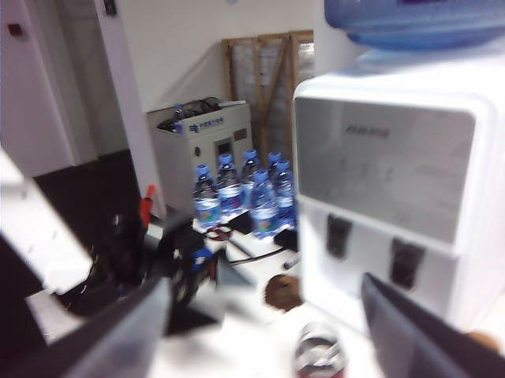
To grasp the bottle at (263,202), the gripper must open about 0.059 meters.
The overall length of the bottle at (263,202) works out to 0.164 meters.
